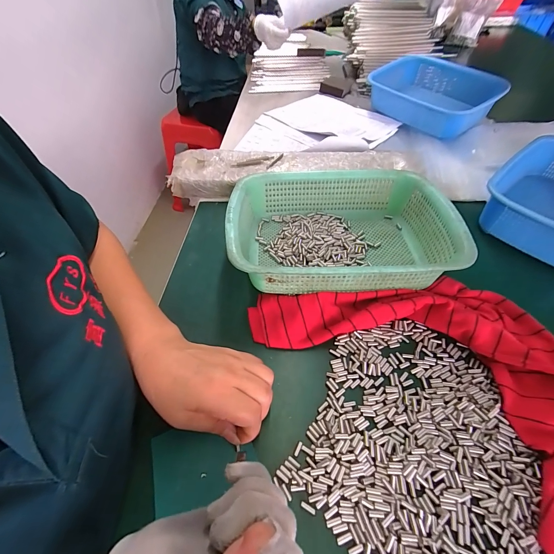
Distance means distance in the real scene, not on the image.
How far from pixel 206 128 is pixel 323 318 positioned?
126.5 cm

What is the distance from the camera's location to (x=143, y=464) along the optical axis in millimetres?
260

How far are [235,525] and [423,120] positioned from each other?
2.642ft

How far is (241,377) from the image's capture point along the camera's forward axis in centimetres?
27.2

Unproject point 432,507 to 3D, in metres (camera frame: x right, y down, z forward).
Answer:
(0.134, 0.199, 0.248)

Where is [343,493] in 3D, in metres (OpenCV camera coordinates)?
(0.059, 0.190, 0.252)

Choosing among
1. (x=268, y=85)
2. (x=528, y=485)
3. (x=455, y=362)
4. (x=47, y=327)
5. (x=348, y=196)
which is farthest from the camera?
(x=268, y=85)

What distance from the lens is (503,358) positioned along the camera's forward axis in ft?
1.006

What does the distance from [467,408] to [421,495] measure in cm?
9.6

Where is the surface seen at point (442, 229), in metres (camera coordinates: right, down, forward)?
(0.222, -0.064, 0.387)

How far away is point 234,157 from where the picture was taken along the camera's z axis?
55.7cm

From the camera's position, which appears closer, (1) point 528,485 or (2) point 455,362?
(1) point 528,485

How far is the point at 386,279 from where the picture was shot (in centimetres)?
34.7

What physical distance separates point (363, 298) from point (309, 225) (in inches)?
6.23

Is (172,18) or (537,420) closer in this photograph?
(537,420)

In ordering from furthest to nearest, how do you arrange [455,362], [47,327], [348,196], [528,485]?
[348,196], [455,362], [528,485], [47,327]

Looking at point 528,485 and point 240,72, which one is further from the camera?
point 240,72

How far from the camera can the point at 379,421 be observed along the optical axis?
292mm

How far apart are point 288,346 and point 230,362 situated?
0.286 feet

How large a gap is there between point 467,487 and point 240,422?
20.9 cm

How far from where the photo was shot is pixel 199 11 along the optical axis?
93.6 centimetres

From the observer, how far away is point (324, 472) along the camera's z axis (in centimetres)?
26.1

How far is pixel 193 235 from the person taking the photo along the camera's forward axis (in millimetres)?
471
